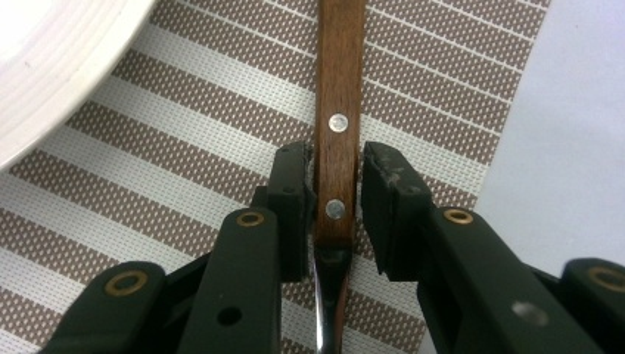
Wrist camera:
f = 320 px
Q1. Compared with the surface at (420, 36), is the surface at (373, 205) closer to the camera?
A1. Yep.

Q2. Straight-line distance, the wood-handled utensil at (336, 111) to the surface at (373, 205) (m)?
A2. Somewhere around 0.03 m.

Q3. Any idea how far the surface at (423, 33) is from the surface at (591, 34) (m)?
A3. Roughly 0.06 m.

